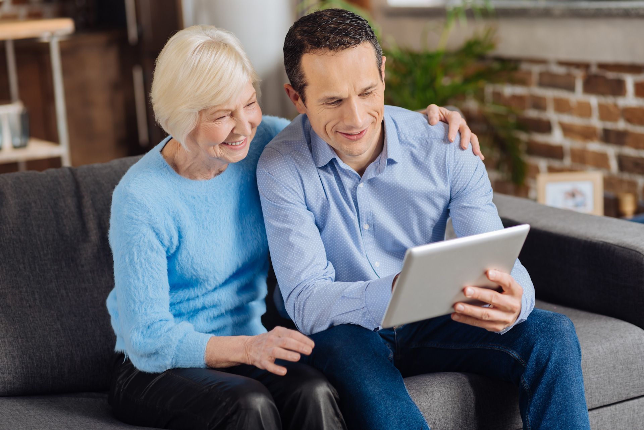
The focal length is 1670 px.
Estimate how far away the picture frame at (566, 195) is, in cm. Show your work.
Edge pixels: (537, 194), (603, 194)
Real span ≈ 14.2 cm
Span in the image = 603 - 537 = 66 px
Distance = focal length * real span / span in the image = 1670 * 14.2 / 66 = 359.3 cm
